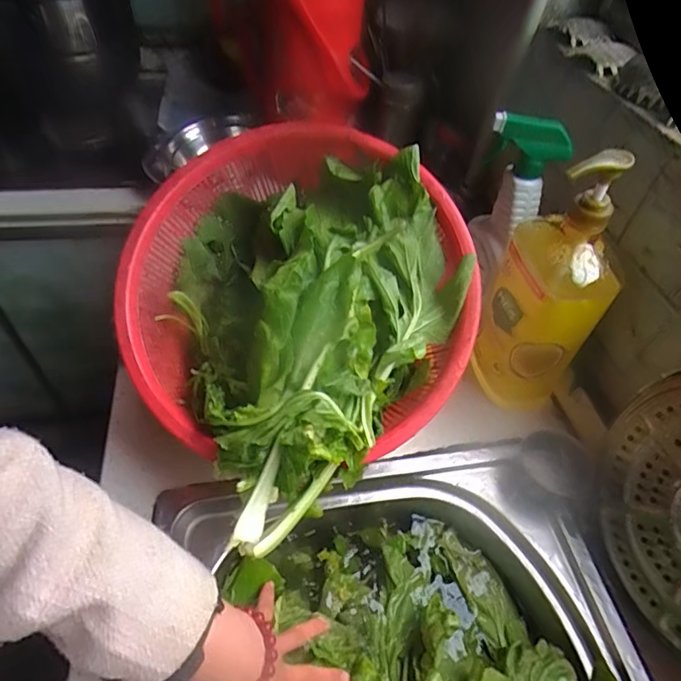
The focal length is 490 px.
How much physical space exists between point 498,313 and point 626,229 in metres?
0.149

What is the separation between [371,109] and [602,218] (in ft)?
1.611

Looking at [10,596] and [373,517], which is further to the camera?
[373,517]

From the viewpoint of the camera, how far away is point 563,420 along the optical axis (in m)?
0.588

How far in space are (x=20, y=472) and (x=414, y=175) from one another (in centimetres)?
39.0

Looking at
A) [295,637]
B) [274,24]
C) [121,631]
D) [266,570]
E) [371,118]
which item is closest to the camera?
[121,631]

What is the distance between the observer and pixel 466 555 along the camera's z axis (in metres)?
0.540

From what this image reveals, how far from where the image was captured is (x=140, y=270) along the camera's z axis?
1.582 ft

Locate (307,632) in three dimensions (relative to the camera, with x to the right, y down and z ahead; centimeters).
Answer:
(-3.2, 27.8, 47.1)

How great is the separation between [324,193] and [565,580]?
466 mm

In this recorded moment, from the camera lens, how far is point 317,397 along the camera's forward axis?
38.4 centimetres

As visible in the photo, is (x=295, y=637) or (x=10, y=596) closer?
(x=10, y=596)

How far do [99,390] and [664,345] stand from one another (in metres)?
1.122

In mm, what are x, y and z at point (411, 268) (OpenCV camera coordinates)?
(66, -67, 457)

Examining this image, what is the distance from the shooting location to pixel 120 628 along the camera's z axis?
294mm

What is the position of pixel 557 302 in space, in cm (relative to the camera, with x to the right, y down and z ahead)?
(20.5, -3.6, 46.6)

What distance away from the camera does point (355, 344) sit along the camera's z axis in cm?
42.4

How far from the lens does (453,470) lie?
0.548 m

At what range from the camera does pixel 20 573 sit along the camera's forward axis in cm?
26.6

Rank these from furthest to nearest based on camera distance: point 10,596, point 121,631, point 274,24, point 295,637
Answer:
point 274,24
point 295,637
point 121,631
point 10,596

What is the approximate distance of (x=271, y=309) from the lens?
414 millimetres

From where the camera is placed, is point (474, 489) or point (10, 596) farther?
point (474, 489)

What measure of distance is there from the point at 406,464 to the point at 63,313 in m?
0.824
